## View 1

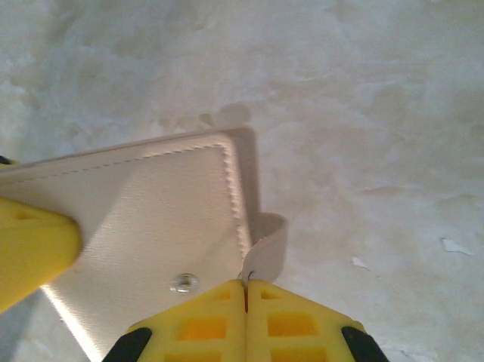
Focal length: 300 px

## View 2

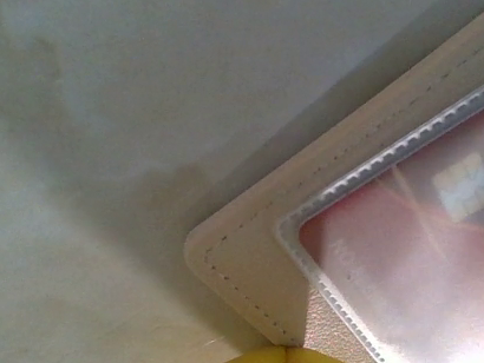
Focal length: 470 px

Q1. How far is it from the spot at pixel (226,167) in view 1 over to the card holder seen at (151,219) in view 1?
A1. 1.2 inches

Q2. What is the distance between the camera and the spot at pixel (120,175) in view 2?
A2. 2.8 inches

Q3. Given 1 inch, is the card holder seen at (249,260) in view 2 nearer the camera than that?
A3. no

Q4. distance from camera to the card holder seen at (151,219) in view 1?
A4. 3.7 inches

